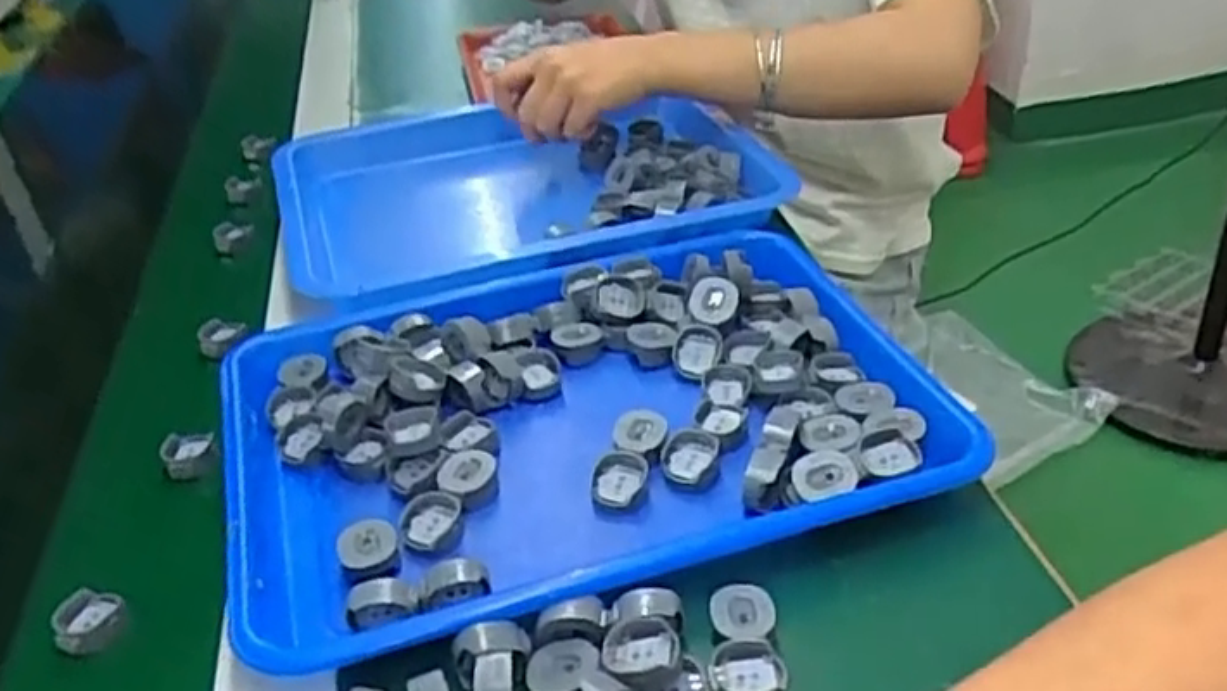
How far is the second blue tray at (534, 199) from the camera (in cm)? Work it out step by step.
Edge pixels: (282, 249), (782, 159)
Actual size ≈ 35.8 cm
Size in pixels = sqrt((782 - 282)^2 + (249 - 159)^2) = 508 px
Focal length ≈ 1060 px
Depth = focal length * actual size / size in pixels = 1060 * 35.8 / 508 = 74.7 cm
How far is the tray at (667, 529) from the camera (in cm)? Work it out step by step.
Edge pixels: (230, 636), (983, 422)
Actual size ≈ 38.9 cm
Size in pixels = sqrt((983 - 230)^2 + (636 - 422)^2) = 783 px
Depth = focal length * actual size / size in pixels = 1060 * 38.9 / 783 = 52.7 cm
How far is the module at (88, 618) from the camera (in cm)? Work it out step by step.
Edge pixels: (49, 621), (124, 620)
Actual size ≈ 3.3 cm
Size in pixels = sqrt((124 - 49)^2 + (621 - 620)^2) = 75 px
Depth = focal length * actual size / size in pixels = 1060 * 3.3 / 75 = 46.6 cm
